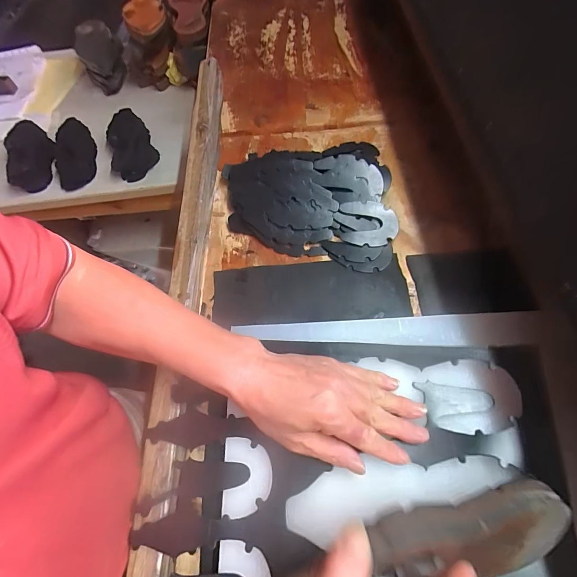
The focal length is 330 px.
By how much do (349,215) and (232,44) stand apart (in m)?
0.564

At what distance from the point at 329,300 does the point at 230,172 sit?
0.254 metres

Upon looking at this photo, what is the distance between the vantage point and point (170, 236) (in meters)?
1.341

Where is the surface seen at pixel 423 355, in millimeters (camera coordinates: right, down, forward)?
(137, 68, 338)

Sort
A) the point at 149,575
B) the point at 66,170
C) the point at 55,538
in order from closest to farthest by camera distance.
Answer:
1. the point at 55,538
2. the point at 149,575
3. the point at 66,170

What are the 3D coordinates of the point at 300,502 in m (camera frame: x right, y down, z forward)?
(0.011, 0.189, 0.295)

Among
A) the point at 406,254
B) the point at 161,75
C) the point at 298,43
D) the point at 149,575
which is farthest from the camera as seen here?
the point at 161,75

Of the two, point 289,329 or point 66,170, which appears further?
point 66,170

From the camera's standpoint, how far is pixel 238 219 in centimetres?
46.8

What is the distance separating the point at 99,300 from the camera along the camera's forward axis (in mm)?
306

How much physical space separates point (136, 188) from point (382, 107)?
58.1 centimetres

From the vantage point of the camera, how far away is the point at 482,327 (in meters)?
0.355

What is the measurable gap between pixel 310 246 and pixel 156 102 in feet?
2.826

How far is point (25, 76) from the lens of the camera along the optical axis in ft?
3.411

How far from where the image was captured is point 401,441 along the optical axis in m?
0.304

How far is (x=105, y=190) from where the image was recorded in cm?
79.9

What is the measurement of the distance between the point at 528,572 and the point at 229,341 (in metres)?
0.300

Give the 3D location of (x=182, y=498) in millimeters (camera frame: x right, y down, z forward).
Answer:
(-95, 188, 300)

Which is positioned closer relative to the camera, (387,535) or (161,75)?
(387,535)

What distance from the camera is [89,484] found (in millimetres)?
257

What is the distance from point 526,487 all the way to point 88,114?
125.6cm

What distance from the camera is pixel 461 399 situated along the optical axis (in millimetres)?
319

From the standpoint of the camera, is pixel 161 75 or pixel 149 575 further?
pixel 161 75
